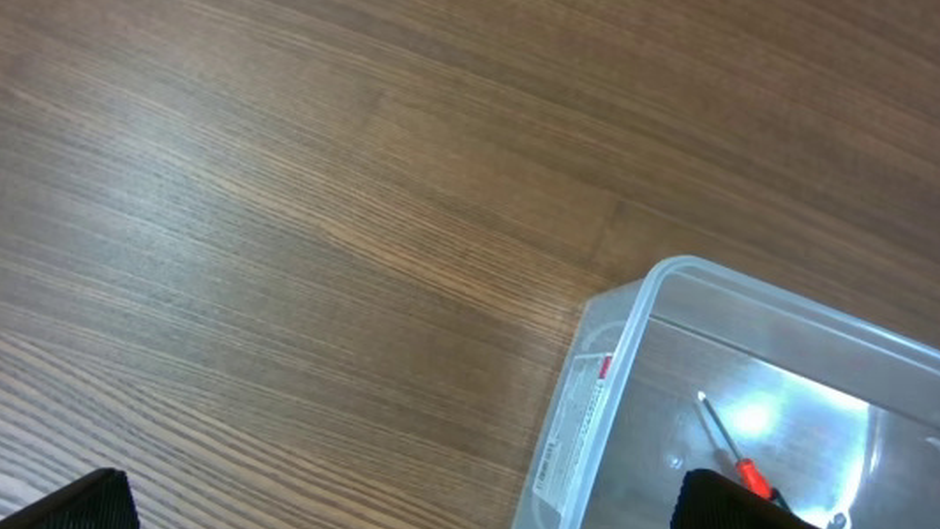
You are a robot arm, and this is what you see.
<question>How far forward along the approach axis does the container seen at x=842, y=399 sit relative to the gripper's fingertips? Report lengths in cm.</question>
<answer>23.3 centimeters</answer>
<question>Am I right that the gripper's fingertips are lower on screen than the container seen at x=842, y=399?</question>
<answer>yes</answer>
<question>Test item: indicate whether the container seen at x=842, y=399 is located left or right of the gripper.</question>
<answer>right</answer>
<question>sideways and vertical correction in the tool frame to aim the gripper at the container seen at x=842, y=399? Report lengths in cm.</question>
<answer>right 28.3 centimeters and down 15.3 centimeters</answer>
